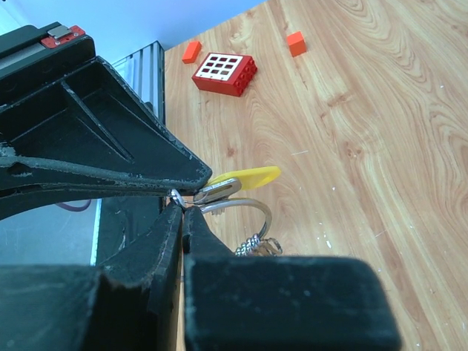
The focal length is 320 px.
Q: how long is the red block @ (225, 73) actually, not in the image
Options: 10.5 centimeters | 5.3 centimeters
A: 10.5 centimeters
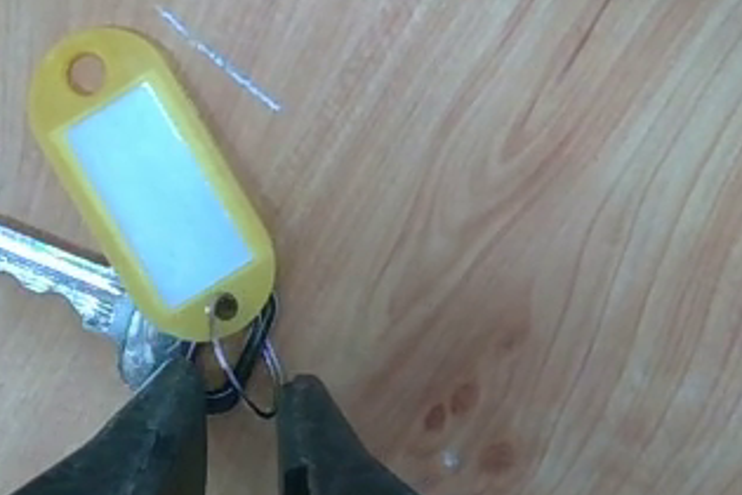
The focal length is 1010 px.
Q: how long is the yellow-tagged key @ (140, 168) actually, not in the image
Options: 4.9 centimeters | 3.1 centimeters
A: 4.9 centimeters
